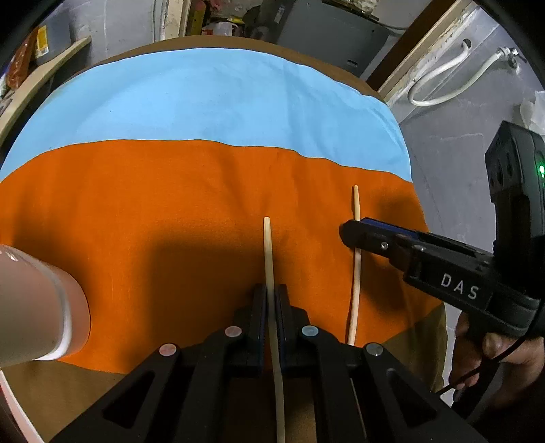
The spot at 322,114 is how far from the camera?
17.9 centimetres

Does the spot at 432,253 lie farther from the camera than the spot at 231,259?
No

Say the depth of the orange cloth near 136,222.
10.5 centimetres

Camera-wise, the spot at 245,366 or the spot at 150,91, which is closer?
The spot at 245,366

Determine whether the spot at 245,366 is located at a distance greater than 2.7 centimetres from the camera.
Yes

